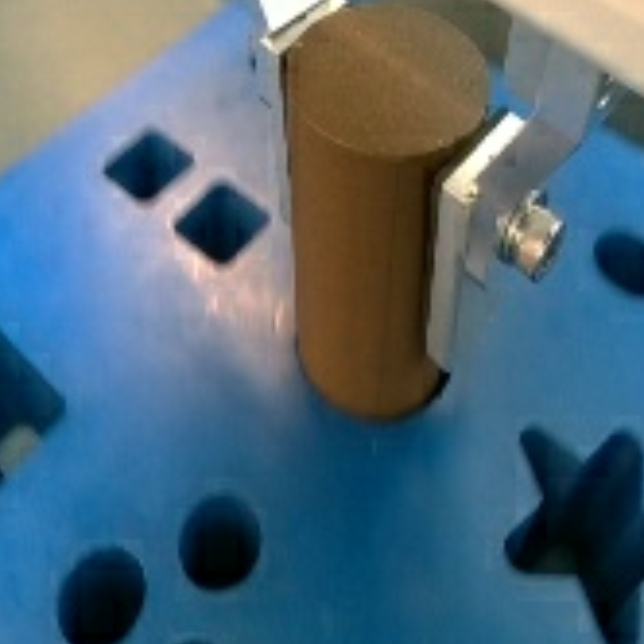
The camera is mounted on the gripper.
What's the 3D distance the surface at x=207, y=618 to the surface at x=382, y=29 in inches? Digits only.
3.8
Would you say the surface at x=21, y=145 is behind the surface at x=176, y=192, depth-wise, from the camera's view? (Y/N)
Y
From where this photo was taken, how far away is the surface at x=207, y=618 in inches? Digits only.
4.9
